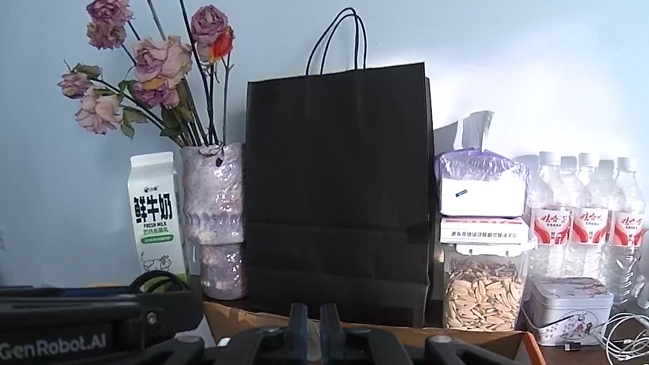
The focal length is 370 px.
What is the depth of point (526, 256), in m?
0.375
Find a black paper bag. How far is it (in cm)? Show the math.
Pixel: (340, 205)
Edge pixels: (339, 73), (339, 313)
Size in pixels = 313 - 73 = 240 px
True size ~ 31.5 cm
Depth = focal length * true size / size in pixels = 370 * 31.5 / 240 = 48.6 cm
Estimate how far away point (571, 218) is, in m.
0.413
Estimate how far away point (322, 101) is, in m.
0.461
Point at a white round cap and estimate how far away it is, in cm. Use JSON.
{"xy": [629, 165], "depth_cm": 36.9}
